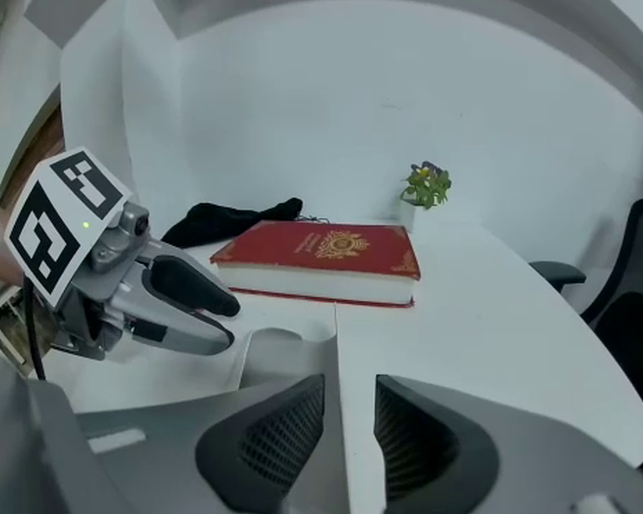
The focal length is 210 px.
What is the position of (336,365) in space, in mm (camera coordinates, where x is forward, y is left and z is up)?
(177, -12, -100)

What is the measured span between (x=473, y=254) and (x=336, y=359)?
0.339 metres

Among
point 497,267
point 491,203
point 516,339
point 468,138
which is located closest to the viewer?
point 516,339

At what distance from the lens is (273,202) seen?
577 mm

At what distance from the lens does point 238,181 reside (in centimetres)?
56.5

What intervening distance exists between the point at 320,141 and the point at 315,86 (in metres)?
0.132

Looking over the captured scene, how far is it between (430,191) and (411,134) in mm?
159

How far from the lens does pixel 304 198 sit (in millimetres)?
556

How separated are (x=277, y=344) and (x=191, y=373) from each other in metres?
0.091

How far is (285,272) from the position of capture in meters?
0.256

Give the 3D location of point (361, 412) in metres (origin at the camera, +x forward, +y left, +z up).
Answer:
(0.135, -0.029, -0.121)

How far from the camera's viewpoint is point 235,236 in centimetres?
46.8

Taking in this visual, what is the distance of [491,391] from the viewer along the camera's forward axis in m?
0.125

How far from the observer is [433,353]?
0.175 metres

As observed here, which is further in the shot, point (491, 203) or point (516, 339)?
point (491, 203)

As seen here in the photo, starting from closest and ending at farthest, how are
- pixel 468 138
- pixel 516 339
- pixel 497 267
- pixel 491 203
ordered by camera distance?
pixel 516 339 → pixel 497 267 → pixel 468 138 → pixel 491 203

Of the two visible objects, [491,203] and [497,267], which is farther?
[491,203]

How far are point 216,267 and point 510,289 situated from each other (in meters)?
0.490

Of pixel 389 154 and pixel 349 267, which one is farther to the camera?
pixel 389 154

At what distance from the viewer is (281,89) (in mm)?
435

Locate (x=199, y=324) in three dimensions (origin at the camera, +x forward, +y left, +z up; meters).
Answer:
(0.149, 0.096, -0.050)

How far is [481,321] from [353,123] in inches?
18.84

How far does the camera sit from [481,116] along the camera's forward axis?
365mm
